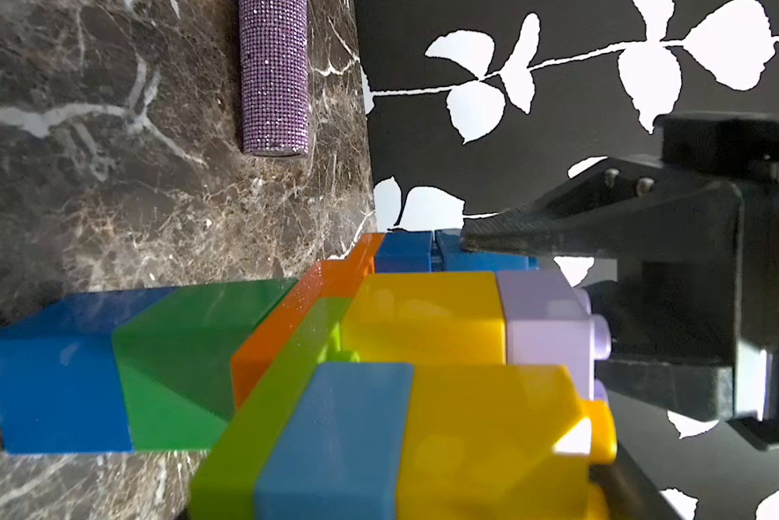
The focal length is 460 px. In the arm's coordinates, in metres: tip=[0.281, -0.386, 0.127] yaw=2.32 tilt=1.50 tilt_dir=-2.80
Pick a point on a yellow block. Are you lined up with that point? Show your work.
Yellow block: pixel (427, 319)
Spot straight below the gripper: (413, 453)
Error right in the picture ≈ -0.007 m, ignoring height (the point only appears right of the landing spot because of the viewpoint)
Error up in the picture ≈ 0.025 m
Picture right, in the arm's axes = (cos(yaw), sin(yaw)) = (cos(2.32), sin(2.32)) = (-0.681, 0.732)
Picture up, in the arm's axes = (-sin(yaw), cos(yaw)) = (-0.732, -0.681)
Move = error right × picture right + error up × picture up = -0.007 × (-0.681, 0.732) + 0.025 × (-0.732, -0.681) = (-0.014, -0.022) m
Target = tip + move = (0.281, -0.386) + (-0.014, -0.022) = (0.267, -0.408) m
Length of the move = √((-0.014)² + (-0.022)²) = 0.026 m
Lined up (within 0.02 m)? 0.026 ≥ 0.02, so no
